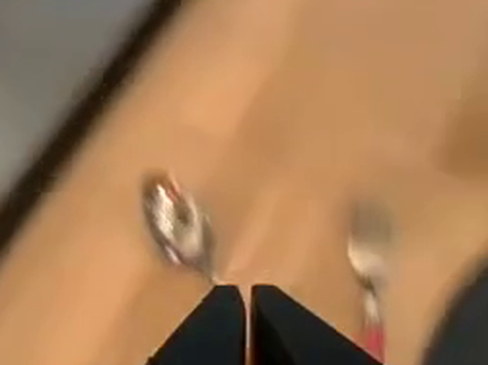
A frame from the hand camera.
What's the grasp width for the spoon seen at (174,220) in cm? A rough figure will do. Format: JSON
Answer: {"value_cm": 4}
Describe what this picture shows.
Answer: A blurry view of a metal spoon and a fork with a red handle on a tan surface, with dark gripper fingers at the bottom edge.
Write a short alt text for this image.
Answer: Blurry spoon and red-handled fork on a tan surface, seen above a black gripper.
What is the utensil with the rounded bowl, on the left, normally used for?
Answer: Scooping and eating food
